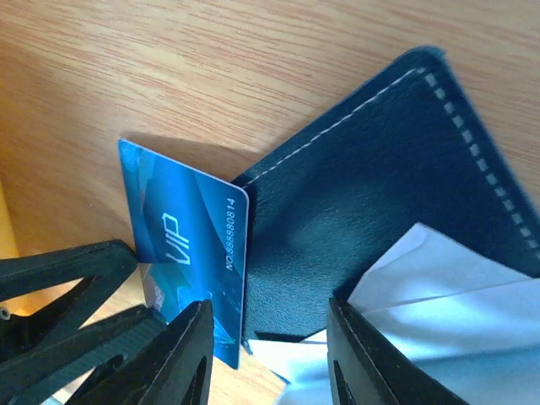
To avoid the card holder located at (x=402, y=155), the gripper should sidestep left.
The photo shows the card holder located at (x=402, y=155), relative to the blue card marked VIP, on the right.
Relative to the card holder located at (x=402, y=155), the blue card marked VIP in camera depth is farther.
